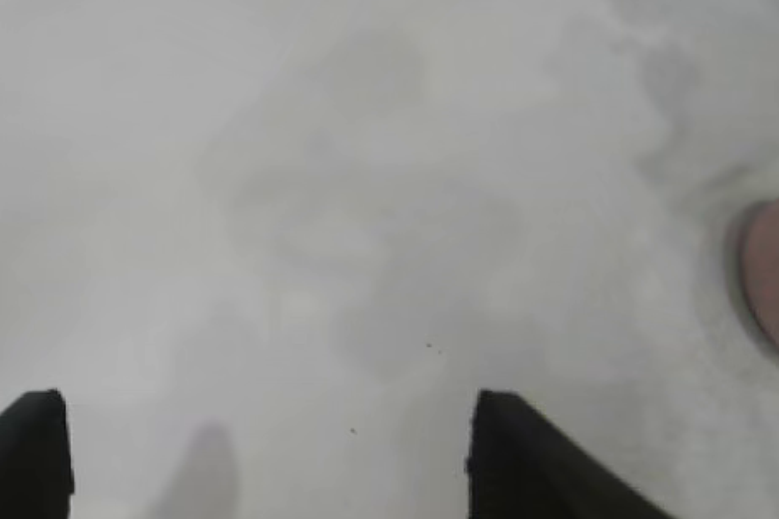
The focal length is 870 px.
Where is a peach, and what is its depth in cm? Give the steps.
Position in the image: (778, 275)
Endpoints: (769, 201), (769, 342)
Size in pixels = 342 - 201 = 141 px
Real size: about 5.2 cm
Depth = focal length * real size / size in pixels = 870 * 5.2 / 141 = 32.1 cm
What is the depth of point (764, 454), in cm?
29.0
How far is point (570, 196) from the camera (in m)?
0.309
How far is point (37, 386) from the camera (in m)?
0.238
